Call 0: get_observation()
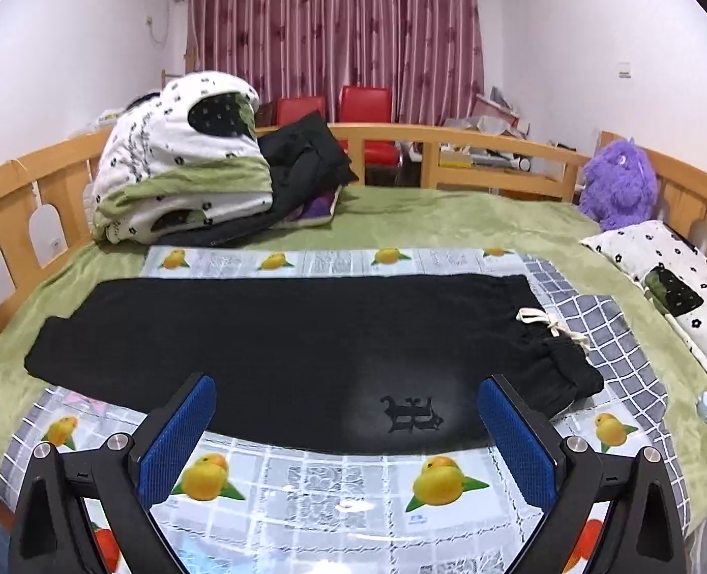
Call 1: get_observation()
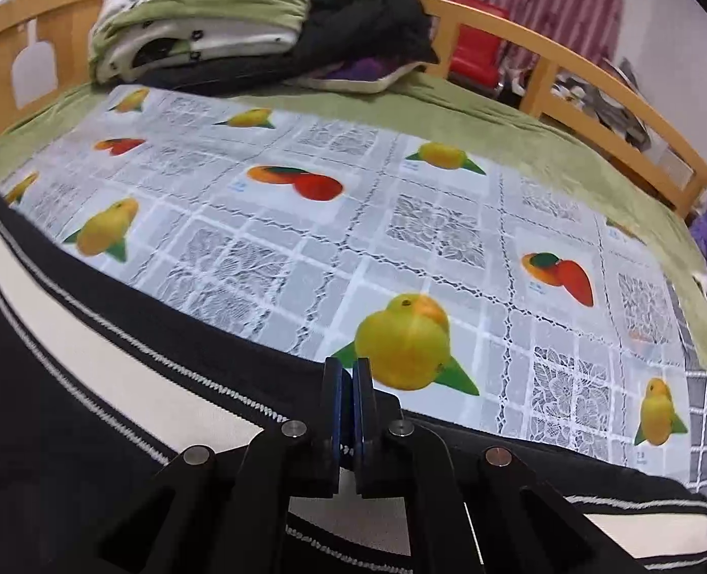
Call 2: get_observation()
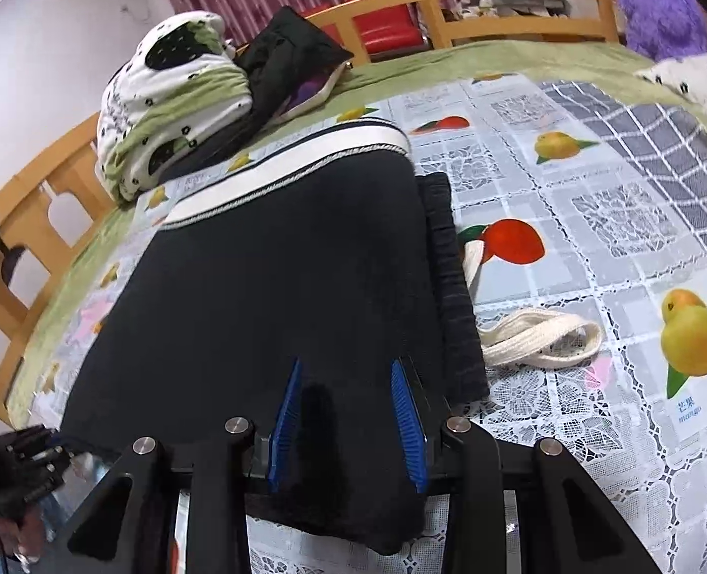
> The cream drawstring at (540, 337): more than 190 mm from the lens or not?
no
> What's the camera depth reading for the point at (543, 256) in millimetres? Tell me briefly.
Roughly 185 mm from the viewpoint.
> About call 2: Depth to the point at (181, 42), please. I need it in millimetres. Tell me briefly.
Around 508 mm.
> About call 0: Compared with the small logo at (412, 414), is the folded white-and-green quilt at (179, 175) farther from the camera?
yes
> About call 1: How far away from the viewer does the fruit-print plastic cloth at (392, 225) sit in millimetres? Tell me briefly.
234 mm, roughly.
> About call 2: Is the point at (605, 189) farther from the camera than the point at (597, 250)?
yes
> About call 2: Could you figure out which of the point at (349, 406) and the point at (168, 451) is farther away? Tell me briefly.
The point at (349, 406), it's more distant.
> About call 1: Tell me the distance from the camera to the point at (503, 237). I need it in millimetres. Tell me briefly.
248 mm, roughly.
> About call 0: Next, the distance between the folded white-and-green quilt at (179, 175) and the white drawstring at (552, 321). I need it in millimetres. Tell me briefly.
The distance is about 836 mm.
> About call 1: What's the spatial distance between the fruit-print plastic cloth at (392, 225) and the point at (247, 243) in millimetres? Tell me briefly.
Straight line: 108 mm.
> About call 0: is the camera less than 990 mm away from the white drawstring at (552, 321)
yes
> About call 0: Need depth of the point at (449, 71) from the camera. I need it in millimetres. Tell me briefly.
That's 1977 mm.
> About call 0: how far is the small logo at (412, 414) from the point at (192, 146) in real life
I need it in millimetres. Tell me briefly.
Straight line: 730 mm.
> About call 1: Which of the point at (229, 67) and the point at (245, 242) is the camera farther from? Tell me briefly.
It would be the point at (229, 67).
